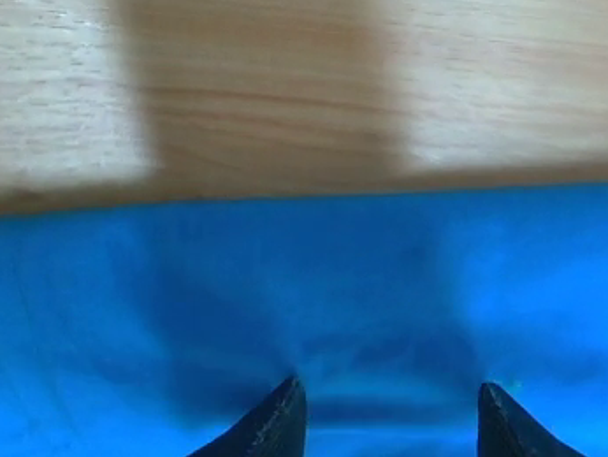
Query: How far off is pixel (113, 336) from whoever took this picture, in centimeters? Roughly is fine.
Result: Depth: 14 centimetres.
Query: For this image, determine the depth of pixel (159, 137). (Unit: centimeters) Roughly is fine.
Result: Its depth is about 12 centimetres.
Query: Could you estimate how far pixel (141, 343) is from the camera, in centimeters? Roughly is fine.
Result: Pixel (141, 343) sits about 14 centimetres away.
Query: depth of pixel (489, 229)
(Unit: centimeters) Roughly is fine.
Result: 13 centimetres, roughly.
